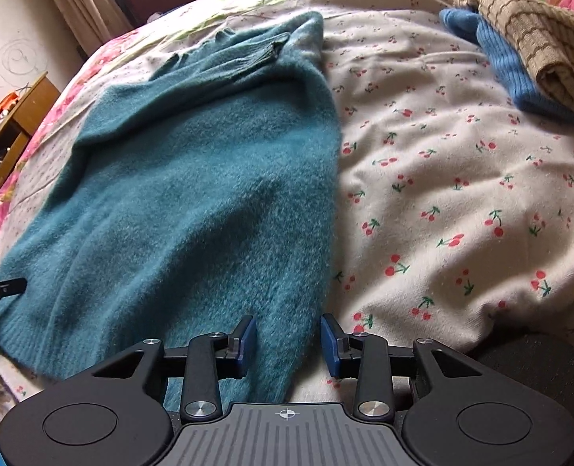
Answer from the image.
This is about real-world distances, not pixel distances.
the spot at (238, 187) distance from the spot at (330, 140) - 8.2 centimeters
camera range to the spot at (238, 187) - 20.9 centimeters
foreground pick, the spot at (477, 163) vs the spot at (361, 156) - The spot at (477, 163)
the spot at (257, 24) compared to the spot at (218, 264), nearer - The spot at (218, 264)
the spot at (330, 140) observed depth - 22.5 centimeters
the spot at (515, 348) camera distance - 11.3 centimeters
